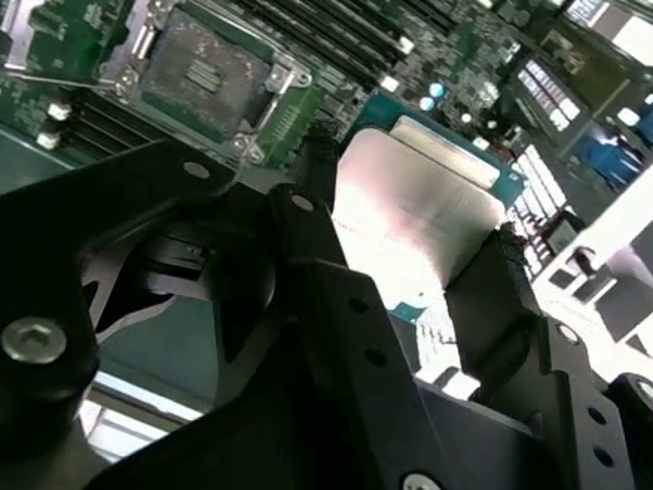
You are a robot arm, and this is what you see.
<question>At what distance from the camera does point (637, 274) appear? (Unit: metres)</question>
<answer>Approximately 0.409 metres.</answer>
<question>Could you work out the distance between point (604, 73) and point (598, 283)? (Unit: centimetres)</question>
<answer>Roughly 17.8 centimetres in a straight line.</answer>
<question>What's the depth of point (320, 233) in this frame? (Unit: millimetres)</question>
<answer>Roughly 103 millimetres from the viewpoint.</answer>
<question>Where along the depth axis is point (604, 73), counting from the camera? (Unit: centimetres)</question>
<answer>Somewhere near 23.5 centimetres.</answer>
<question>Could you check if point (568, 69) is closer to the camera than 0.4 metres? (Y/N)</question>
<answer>Y</answer>
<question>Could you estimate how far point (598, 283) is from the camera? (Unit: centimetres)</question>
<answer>Approximately 37.3 centimetres.</answer>
